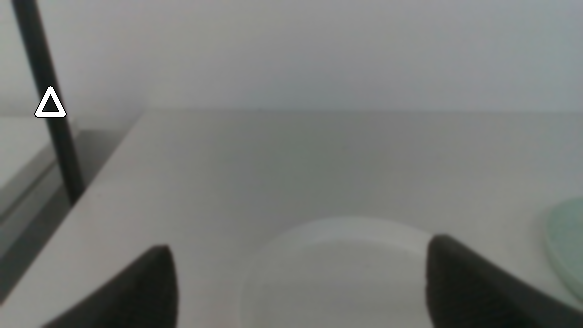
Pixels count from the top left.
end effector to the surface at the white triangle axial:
29.0 centimeters
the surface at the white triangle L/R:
left
